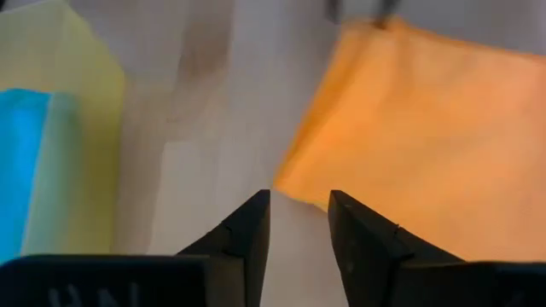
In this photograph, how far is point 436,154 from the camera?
0.599 feet

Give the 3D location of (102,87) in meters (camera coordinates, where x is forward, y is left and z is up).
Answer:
(0.227, 0.143, 0.057)

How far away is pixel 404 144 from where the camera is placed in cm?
18.8

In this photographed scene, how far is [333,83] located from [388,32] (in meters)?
0.06

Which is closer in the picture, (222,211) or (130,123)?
(222,211)

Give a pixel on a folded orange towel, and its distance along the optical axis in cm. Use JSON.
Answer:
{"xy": [417, 136], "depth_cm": 18.8}

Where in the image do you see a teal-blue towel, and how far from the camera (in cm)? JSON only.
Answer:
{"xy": [21, 162], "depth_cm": 17.0}

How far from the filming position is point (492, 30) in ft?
0.66

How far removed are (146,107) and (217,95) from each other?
6.5 cm

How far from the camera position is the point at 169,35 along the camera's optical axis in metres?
0.26

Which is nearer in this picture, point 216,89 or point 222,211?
point 222,211

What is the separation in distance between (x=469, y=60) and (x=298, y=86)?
125 millimetres

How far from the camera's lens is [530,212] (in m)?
0.16

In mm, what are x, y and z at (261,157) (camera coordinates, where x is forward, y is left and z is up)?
(205, 10, -1)

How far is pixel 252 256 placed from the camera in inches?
2.53

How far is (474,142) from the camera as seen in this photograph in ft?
0.59

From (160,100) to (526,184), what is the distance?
27.1cm

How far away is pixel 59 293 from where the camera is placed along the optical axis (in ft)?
0.12

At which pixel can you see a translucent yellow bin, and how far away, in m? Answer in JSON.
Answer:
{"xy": [81, 95], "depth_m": 0.203}

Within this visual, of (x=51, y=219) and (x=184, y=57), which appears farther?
(x=184, y=57)
